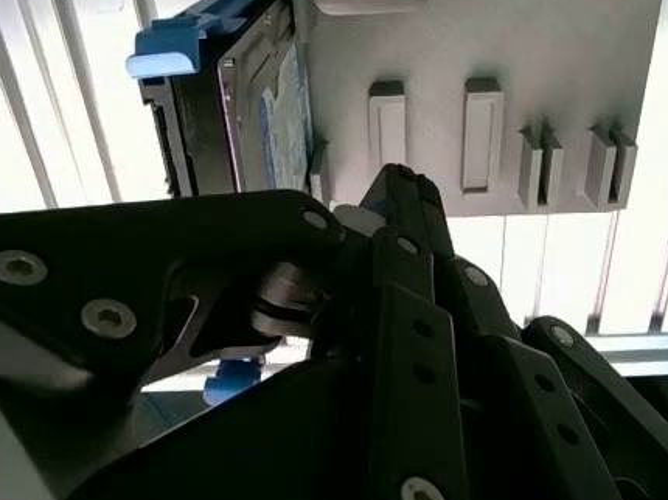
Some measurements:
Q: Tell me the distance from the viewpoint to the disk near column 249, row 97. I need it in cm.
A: The depth is 18.0 cm.
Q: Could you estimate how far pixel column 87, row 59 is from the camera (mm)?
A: The camera is 312 mm from pixel column 87, row 59.
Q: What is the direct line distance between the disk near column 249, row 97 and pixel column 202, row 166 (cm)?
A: That's roughly 2.6 cm.
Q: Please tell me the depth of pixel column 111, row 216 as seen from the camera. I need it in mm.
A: 94 mm, roughly.
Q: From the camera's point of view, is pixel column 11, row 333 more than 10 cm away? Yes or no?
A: No.
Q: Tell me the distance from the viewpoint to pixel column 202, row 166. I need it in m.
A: 0.170 m or so.
